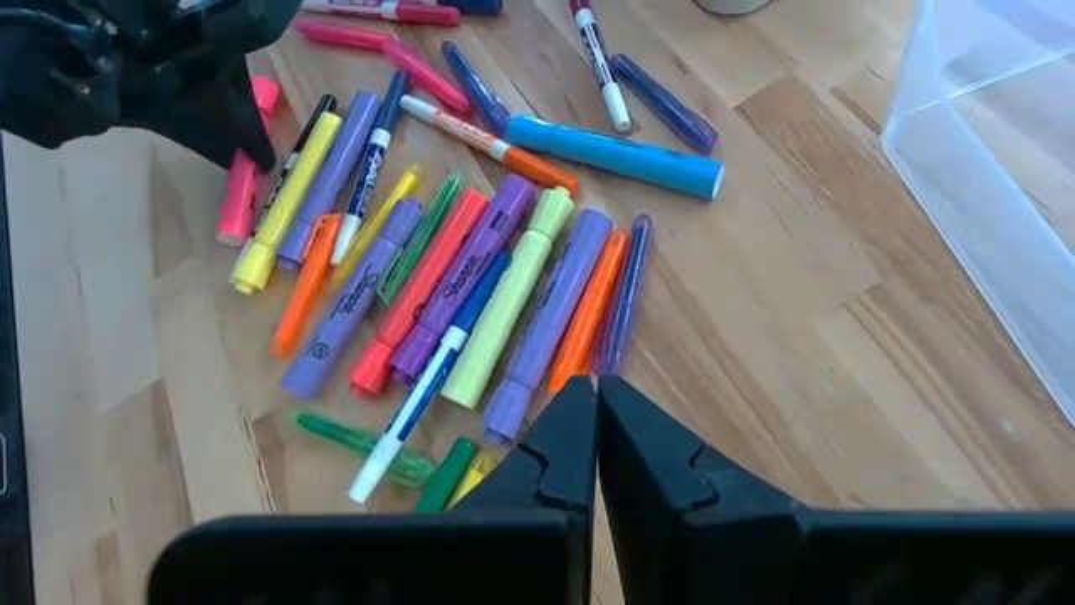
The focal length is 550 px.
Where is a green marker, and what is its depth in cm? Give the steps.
Position in the image: (464, 387)
Edges: (456, 402), (563, 189)
Apparent size = √((563 - 456)² + (402 - 189)²) = 238 px
Actual size ≈ 11.9 cm
Distance from the camera = focal length · actual size / apparent size = 550 · 11.9 / 238 = 27.5 cm
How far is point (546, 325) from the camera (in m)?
0.255
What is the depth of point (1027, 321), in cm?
22.2
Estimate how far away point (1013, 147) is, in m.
0.250
